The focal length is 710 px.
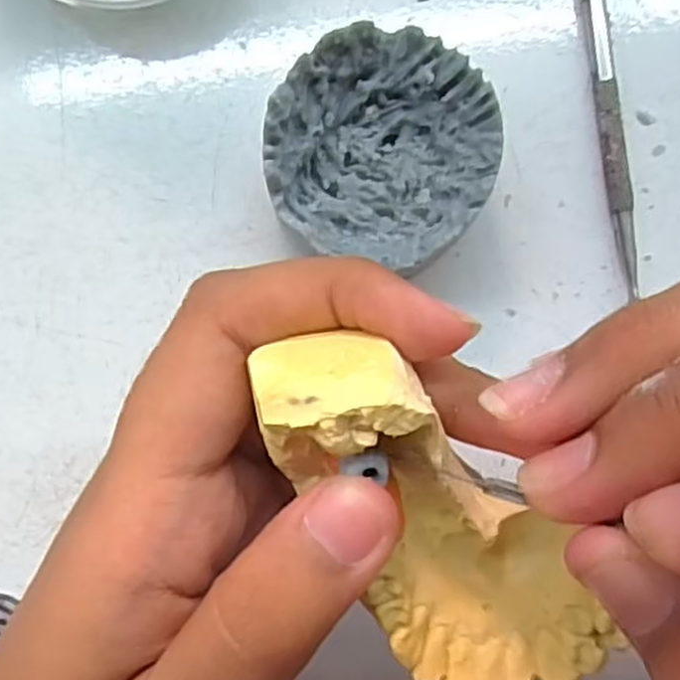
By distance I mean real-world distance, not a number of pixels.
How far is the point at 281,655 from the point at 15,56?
0.520ft

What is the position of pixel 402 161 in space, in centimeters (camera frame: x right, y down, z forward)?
(1.4, -4.1, 16.8)

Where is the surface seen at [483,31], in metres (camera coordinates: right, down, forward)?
(0.034, -0.074, 0.177)

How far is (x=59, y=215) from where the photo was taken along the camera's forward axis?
0.583 ft

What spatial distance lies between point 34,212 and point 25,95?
0.094 ft

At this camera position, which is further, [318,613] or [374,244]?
[374,244]

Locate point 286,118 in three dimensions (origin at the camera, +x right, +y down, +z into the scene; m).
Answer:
(-0.012, -0.048, 0.157)

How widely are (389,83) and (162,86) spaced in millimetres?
57

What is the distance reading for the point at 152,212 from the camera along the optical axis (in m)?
0.178

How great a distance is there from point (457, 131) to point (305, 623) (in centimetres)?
11.0

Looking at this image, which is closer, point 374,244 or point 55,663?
point 55,663

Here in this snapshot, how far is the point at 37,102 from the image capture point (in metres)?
0.177

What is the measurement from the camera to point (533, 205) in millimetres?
179

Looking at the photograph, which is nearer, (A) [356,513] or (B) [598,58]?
(A) [356,513]

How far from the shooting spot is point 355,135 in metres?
0.168

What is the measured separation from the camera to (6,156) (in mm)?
178

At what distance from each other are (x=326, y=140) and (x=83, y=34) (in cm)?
6.8

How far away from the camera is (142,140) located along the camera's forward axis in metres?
0.178

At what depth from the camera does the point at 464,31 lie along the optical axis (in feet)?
0.581

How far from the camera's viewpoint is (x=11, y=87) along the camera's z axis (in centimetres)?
17.7
